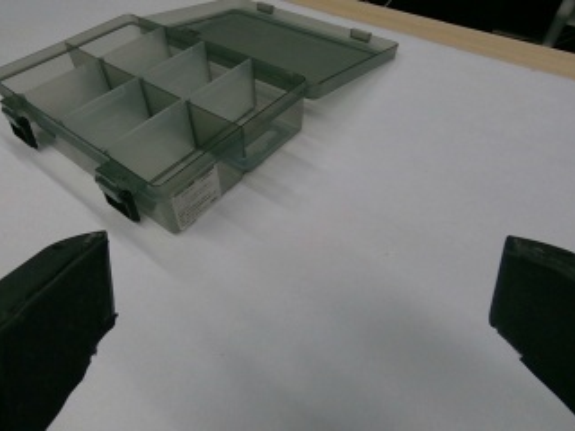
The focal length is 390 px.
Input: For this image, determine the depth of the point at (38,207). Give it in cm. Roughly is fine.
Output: Depth: 24 cm.
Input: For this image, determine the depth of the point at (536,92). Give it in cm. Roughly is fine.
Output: Depth: 31 cm.
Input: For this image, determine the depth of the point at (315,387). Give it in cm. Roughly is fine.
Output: Depth: 17 cm.
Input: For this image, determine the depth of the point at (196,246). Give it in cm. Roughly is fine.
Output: Depth: 22 cm.
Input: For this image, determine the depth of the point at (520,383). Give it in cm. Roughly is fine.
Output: Depth: 17 cm.
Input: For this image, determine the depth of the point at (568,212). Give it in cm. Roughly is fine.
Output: Depth: 23 cm.
